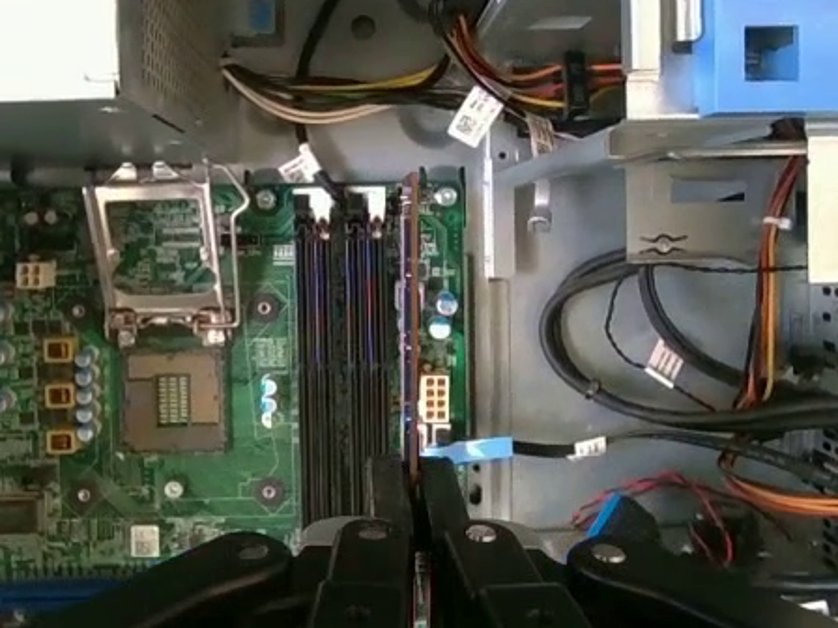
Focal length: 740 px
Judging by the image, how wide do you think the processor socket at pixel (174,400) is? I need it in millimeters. About 40 mm.
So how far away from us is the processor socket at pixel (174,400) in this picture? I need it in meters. About 0.299 m.
